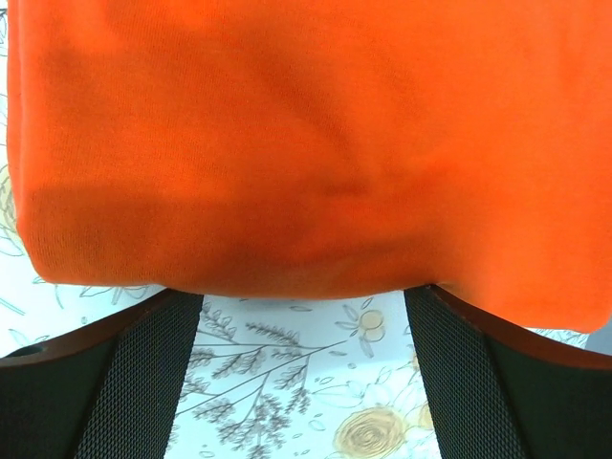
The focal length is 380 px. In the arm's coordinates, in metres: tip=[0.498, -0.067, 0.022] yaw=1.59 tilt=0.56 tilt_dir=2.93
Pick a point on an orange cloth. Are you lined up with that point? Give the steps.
Orange cloth: pixel (277, 148)
Going straight down, the gripper lands at: (302, 282)
Offset right in the picture ≈ -0.010 m
Offset up in the picture ≈ 0.053 m
Picture right, in the arm's axes = (cos(yaw), sin(yaw)) = (cos(1.59), sin(1.59)) = (-0.019, 1.000)
Picture up, in the arm's axes = (-sin(yaw), cos(yaw)) = (-1.000, -0.019)
Move = offset right × picture right + offset up × picture up = -0.010 × (-0.019, 1.000) + 0.053 × (-1.000, -0.019) = (-0.053, -0.011) m
Goal = tip + move = (0.498, -0.067) + (-0.053, -0.011) = (0.445, -0.078) m
Length of the move = √((-0.053)² + (-0.011)²) = 0.054 m
Lined up (within 0.02 m)? 0.054 ≥ 0.02, so no
